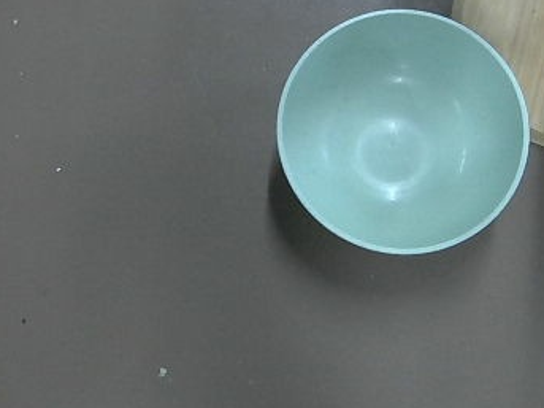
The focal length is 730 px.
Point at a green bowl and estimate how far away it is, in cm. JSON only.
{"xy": [405, 124], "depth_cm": 44.0}
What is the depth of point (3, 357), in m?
0.436
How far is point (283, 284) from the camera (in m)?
0.437
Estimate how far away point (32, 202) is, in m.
0.453
